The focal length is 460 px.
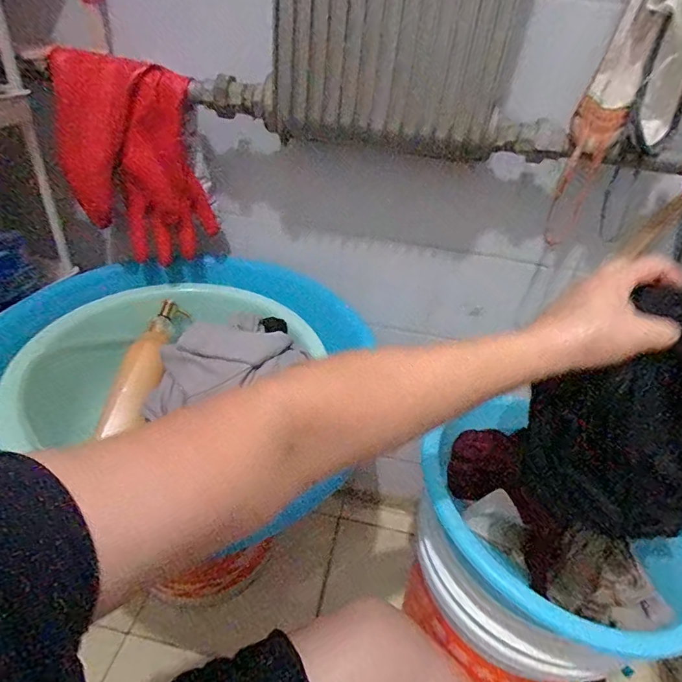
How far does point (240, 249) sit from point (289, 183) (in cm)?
12.8

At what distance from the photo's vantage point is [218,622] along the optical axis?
0.805 metres

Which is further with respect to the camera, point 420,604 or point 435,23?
point 420,604

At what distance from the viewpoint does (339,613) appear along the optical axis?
1.846 ft

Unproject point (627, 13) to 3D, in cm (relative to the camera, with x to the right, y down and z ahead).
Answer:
(27.5, -31.3, 44.1)

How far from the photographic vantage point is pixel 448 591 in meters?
0.566

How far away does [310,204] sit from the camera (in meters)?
0.657

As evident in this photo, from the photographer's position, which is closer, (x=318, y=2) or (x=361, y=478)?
(x=318, y=2)

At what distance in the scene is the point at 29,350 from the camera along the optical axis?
0.557 meters

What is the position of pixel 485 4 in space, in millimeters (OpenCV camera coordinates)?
(137, -319, 437)

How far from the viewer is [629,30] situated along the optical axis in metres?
0.444

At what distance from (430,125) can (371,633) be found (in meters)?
0.591

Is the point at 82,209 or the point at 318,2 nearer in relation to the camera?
the point at 318,2

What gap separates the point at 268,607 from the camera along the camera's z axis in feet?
2.736

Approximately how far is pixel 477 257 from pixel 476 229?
41 mm

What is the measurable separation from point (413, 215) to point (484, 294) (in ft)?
0.549

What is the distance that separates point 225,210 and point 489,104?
15.21 inches

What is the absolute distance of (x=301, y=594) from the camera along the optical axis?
852 mm

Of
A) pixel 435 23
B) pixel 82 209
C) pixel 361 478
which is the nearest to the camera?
pixel 435 23

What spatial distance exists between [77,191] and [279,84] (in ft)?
0.891

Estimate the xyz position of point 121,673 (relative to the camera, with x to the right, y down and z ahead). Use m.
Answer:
(-0.352, 0.533, 0.739)

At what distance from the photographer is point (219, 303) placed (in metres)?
0.688

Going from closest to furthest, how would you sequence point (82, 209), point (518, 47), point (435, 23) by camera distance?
1. point (435, 23)
2. point (518, 47)
3. point (82, 209)
